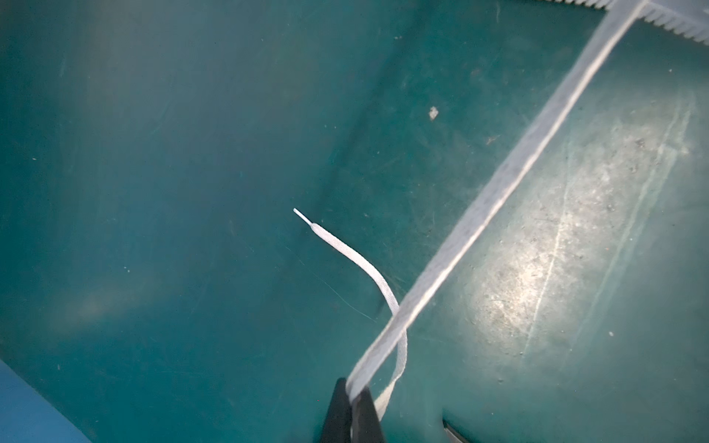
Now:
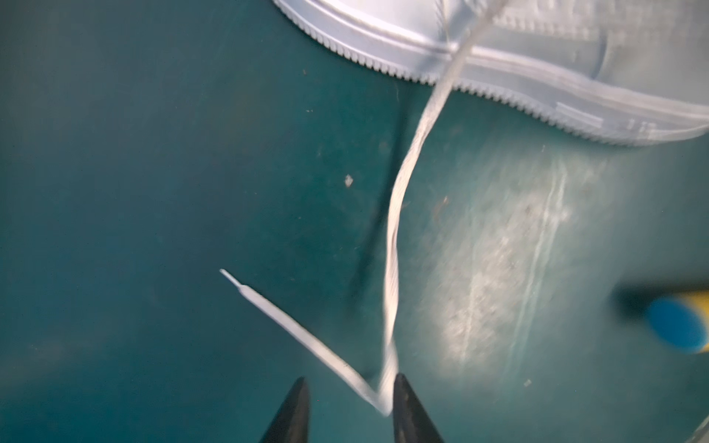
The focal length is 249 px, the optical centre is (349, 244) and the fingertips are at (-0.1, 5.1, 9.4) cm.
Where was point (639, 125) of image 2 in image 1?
out of view
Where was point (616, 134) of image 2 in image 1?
out of view
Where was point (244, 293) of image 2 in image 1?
[315, 231]
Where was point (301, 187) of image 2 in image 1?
[381, 120]
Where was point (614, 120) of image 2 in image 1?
out of view
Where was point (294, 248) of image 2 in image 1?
[369, 184]
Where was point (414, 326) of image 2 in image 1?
[489, 267]
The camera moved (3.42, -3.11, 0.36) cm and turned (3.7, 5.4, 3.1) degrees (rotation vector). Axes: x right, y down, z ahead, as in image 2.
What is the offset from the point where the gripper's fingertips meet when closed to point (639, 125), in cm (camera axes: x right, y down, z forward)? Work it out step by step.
Match in image 1: out of view, so can't triangulate
Estimated depth ~ 12.0 cm
Right of the camera ~ 14.0 cm
Down from the camera ~ -5.4 cm
From the fingertips = (right, down, depth) - fingertips = (14.0, -5.4, 12.0) - (-0.1, 5.1, 9.4) = (14.1, -10.5, 2.6) cm
Is that point where the fingertips would close? no
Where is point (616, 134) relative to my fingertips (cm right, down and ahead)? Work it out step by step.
Match in image 1: out of view, so can't triangulate
Estimated depth ~ 13.3 cm
Right of the camera ~ 14.3 cm
Down from the camera ~ -5.5 cm
From the fingertips = (right, down, depth) - fingertips = (14.3, -5.5, 13.3) - (-0.1, 5.1, 9.4) = (14.4, -10.6, 3.9) cm
Is that point where the fingertips would close? no
